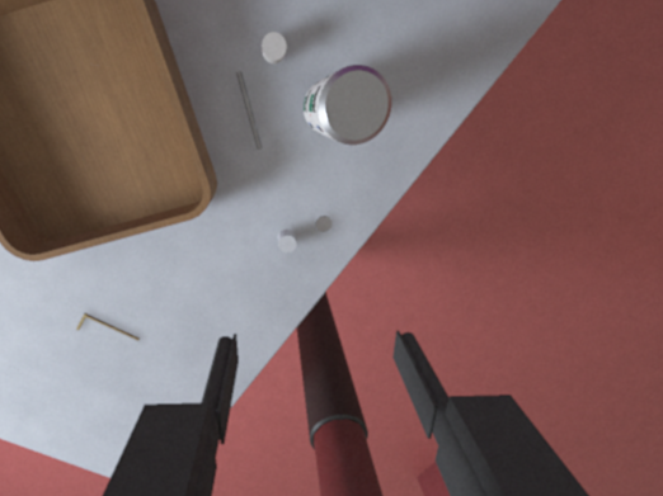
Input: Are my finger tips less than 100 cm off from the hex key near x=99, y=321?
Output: Yes
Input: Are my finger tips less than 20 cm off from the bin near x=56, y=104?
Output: No
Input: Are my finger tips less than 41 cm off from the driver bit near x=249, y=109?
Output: Yes
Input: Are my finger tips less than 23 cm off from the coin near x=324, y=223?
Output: No
